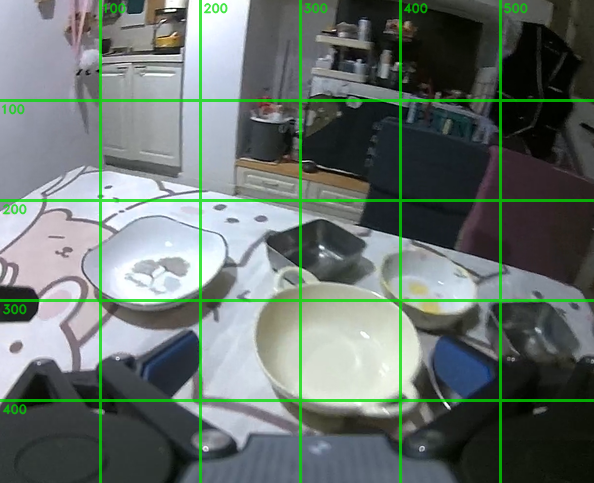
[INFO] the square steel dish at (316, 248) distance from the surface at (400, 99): 169 cm.
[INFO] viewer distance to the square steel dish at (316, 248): 60 cm.
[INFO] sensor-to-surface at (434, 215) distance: 126 cm.
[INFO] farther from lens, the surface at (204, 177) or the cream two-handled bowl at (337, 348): The surface at (204, 177).
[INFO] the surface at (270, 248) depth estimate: 53 cm.
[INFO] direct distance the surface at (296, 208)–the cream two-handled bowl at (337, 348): 202 cm.
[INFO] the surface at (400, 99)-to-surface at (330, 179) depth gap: 34 cm.
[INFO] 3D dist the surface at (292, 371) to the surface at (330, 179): 199 cm.
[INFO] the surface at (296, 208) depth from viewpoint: 243 cm.
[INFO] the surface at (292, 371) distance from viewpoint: 40 cm.
